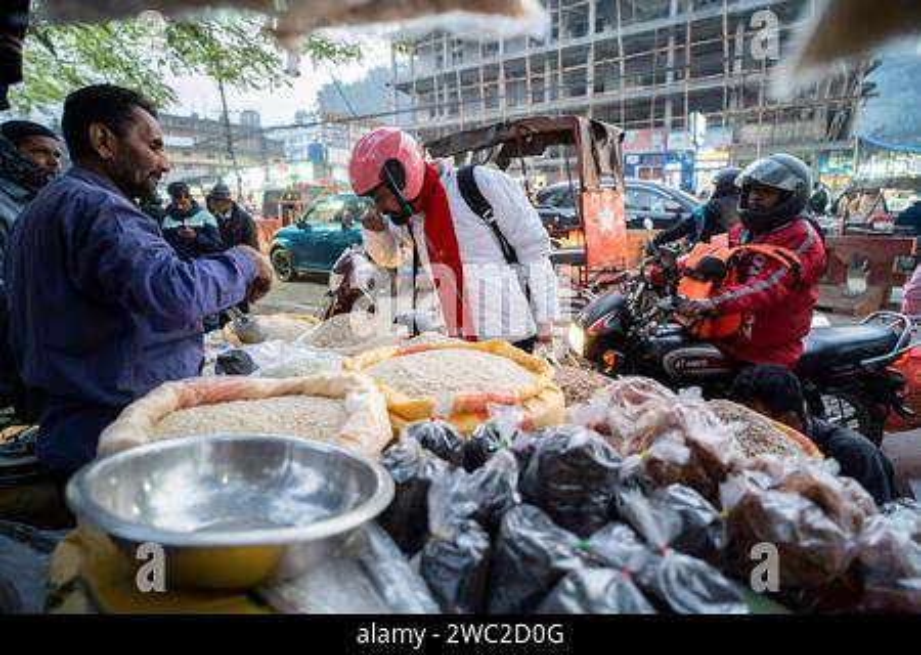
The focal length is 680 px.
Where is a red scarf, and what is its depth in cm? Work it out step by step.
Position in the image: (445, 256)
Edges: (426, 164), (463, 338)
Apparent size = √((463 - 426)² + (338 - 164)²) = 178 px
Real size ≈ 59.0 cm
Depth = focal length · real size / apparent size = 680 · 59.0 / 178 = 225.4 cm
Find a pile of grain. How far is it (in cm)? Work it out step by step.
Position in the image: (260, 418)
Edges: (156, 426), (344, 414)
Apparent size = √((344 - 156)² + (426 - 414)²) = 188 px
Real size ≈ 37.3 cm
Depth = focal length · real size / apparent size = 680 · 37.3 / 188 = 134.9 cm
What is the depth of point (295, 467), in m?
1.15
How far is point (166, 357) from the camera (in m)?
1.52
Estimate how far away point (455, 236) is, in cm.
221.2
